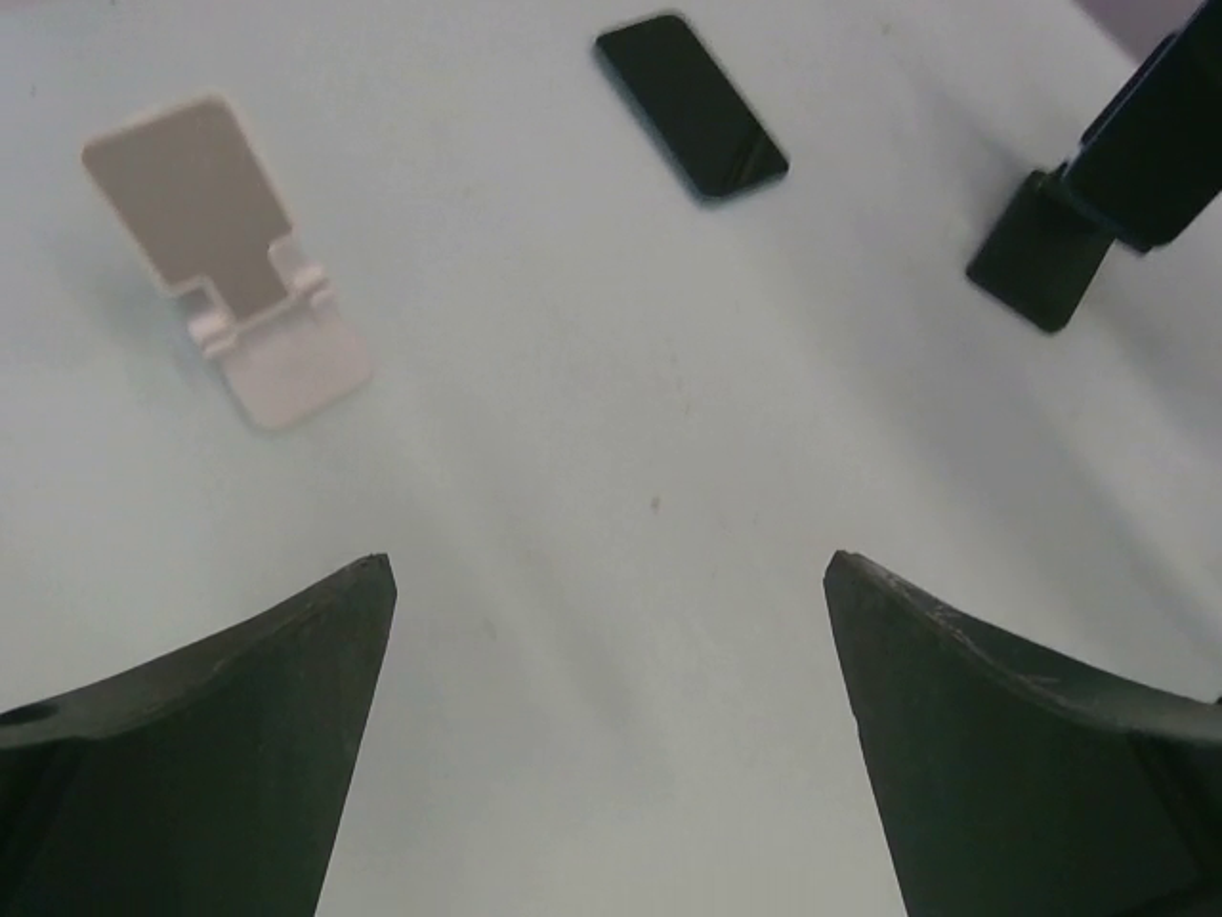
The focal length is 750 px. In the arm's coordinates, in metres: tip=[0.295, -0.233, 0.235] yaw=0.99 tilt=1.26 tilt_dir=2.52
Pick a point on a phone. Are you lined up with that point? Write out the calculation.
Phone: at (715, 138)
Going straight down, the gripper lands at: (549, 670)
Offset right in the picture ≈ 0.094 m
Offset up in the picture ≈ 0.327 m
Picture right, in the arm's axes = (cos(yaw), sin(yaw)) = (cos(0.99), sin(0.99)) = (0.549, 0.836)
Picture up, in the arm's axes = (-sin(yaw), cos(yaw)) = (-0.836, 0.549)
Move = offset right × picture right + offset up × picture up = 0.094 × (0.549, 0.836) + 0.327 × (-0.836, 0.549) = (-0.222, 0.258) m
Goal = tip + move = (0.295, -0.233) + (-0.222, 0.258) = (0.073, 0.025) m
Distance to move = √((-0.222)² + 0.258²) = 0.340 m
Lined up (within 0.02 m)? 0.340 ≥ 0.02, so no
